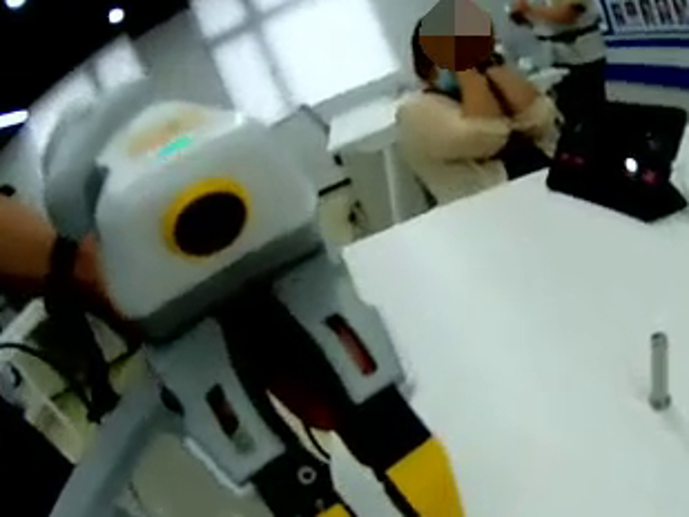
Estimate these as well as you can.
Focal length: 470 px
When the spot at (545, 252) and the spot at (554, 513) are compared by camera distance, the farther is the spot at (545, 252).
From where the picture was taken, the spot at (117, 166) is about 12.3 cm away.
The spot at (125, 47) is at a depth of 407.1 cm.
The camera is separated from the spot at (119, 10) by 342.0 cm.
Of the spot at (471, 493) and the spot at (362, 163), nearest the camera position is the spot at (471, 493).
The segment joining the spot at (362, 163) and the spot at (125, 47) has a length of 323.1 cm.
